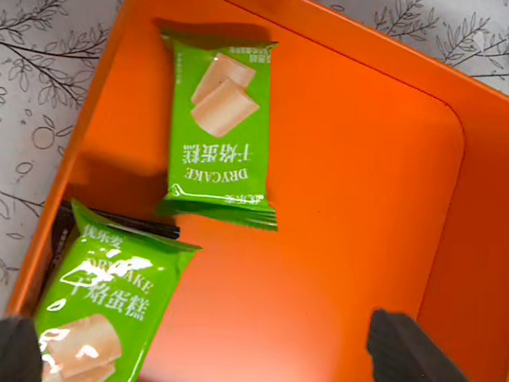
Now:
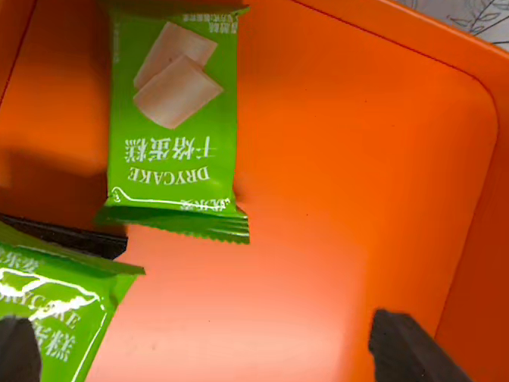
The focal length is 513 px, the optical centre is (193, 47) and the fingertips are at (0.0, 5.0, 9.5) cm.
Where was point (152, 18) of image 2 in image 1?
[206, 50]
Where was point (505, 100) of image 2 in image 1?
[469, 121]
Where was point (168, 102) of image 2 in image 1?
[217, 116]
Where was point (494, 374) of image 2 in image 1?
[463, 347]
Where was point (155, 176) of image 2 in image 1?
[206, 175]
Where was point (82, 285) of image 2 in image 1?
[153, 260]
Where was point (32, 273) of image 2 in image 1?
[117, 248]
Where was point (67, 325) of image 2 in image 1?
[143, 291]
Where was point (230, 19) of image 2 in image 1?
[266, 52]
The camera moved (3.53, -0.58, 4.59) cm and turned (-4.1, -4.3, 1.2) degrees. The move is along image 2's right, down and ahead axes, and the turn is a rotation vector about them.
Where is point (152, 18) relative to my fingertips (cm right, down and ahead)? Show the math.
Same point in image 1: (206, 50)
Lens distortion: small
Corrected for the turn = (206, 50) rotated by (4.1, 4.3, -1.2) degrees = (244, 12)
Disparity in x = 244 − 152 = 92 px
Pixels from centre = 244 − 193 = 51 px
Depth = (focal length × move right − pixels from centre × move ahead) ÷ disparity = (513 × 3.53 − 51 × 4.59) ÷ 92 = (1810.89 − 234.09) ÷ 92 = 1576.8 ÷ 92 = 17.1 cm
Right of the camera = (x − centre x) × depth ÷ focal length = (152 − 193) × 17.1 ÷ 513 = -1.4 cm
Down from the camera = (y − centre y) × depth ÷ focal length = (18 − 47) × 17.1 ÷ 513 = -1.0 cm
Offset = (right, down, depth) − fingertips = (-1.4, -1.0, 17.1) − (0.0, 5.0, 9.5) = (-1.4, -6.0, 7.6) cm
Between the fingers? no
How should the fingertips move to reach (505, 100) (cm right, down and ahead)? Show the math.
Same point in image 1: (469, 121)
Lens distortion: small, but non-square pixels can throw off triangulation
Depth ≈ 19.6 cm
Right of the camera = (x − centre x) × depth ÷ focal length = (505 − 193) × 19.6 ÷ 513 = 11.9 cm
Down from the camera = (y − centre y) × depth ÷ focal length = (100 − 47) × 19.6 ÷ 513 = 2.0 cm
Offset = (right, down, depth) − fingertips = (11.9, 2.0, 19.6) − (0.0, 5.0, 9.5) = (11.9, -3.0, 10.1) cm
Between the fingers? no
